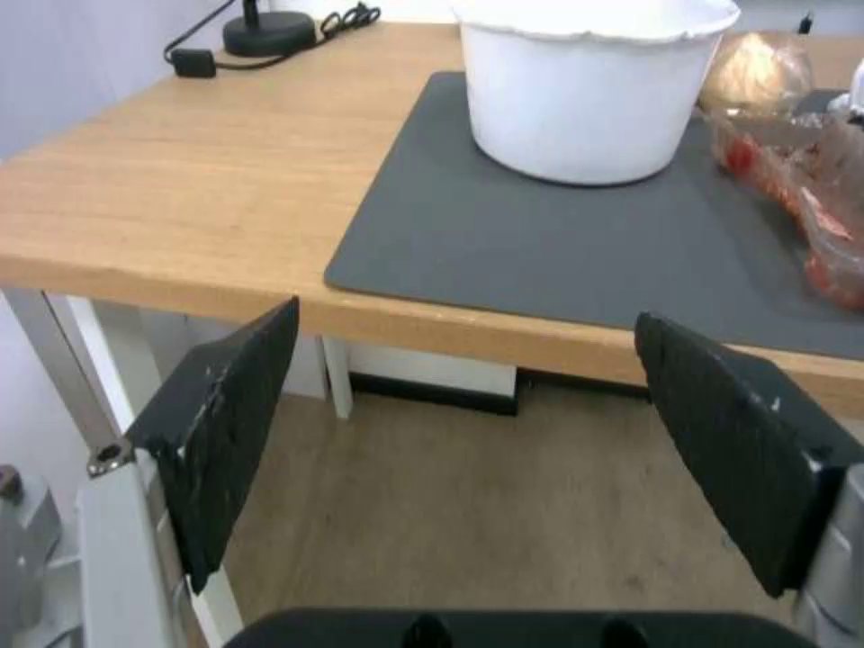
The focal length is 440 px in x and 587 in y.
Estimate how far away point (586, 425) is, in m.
1.214
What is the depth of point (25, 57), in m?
0.679
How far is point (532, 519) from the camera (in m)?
1.039
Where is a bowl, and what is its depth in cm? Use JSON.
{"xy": [590, 90], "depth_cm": 30.8}
